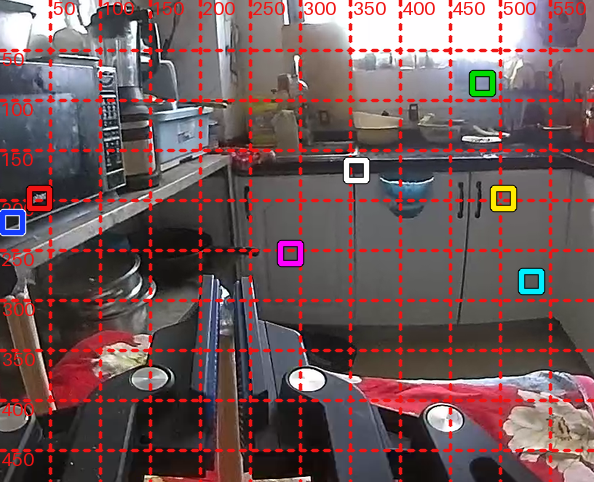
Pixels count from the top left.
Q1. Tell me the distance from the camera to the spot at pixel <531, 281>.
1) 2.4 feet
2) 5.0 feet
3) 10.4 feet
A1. 2) 5.0 feet

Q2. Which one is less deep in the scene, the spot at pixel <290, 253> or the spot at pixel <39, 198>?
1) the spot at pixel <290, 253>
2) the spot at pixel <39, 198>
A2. 2) the spot at pixel <39, 198>

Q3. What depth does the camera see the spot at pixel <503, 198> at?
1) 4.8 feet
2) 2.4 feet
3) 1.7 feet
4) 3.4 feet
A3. 1) 4.8 feet

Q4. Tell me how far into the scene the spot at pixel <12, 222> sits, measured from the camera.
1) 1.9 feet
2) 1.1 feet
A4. 1) 1.9 feet

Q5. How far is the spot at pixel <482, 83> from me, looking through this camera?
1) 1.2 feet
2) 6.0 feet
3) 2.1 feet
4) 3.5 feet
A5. 2) 6.0 feet

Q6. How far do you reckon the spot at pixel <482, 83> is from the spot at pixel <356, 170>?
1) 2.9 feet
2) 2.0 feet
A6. 1) 2.9 feet

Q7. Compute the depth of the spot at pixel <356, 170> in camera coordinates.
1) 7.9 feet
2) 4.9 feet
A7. 2) 4.9 feet

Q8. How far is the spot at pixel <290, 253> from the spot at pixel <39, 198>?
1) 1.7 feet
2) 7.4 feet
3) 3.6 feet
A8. 3) 3.6 feet

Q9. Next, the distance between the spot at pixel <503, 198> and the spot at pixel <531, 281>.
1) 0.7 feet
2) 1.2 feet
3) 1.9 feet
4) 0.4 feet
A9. 2) 1.2 feet

